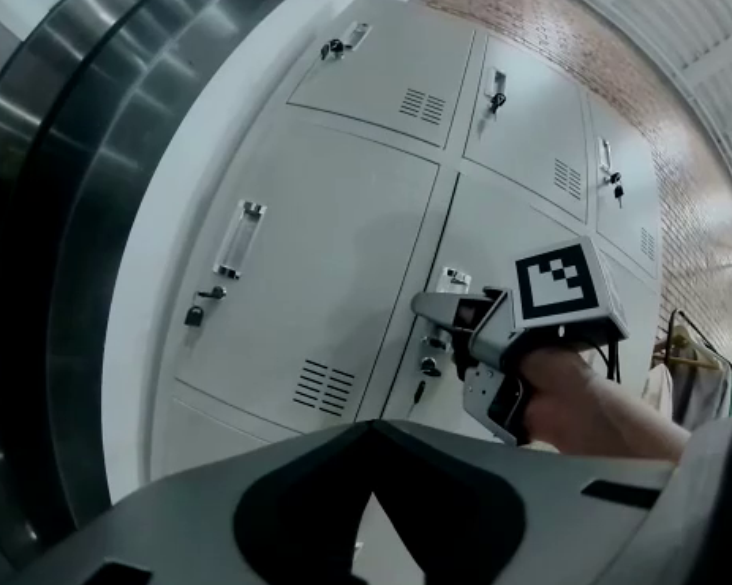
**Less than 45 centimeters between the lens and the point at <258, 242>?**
yes

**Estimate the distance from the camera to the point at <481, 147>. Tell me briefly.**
Roughly 32.4 centimeters from the viewpoint.

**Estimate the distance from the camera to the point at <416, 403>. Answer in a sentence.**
The depth is 29.6 centimeters.

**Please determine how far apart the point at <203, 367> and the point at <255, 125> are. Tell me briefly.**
~36.6 centimeters

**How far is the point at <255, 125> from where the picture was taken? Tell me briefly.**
Roughly 31.0 centimeters.

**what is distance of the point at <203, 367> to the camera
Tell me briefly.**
Roughly 28.4 centimeters.

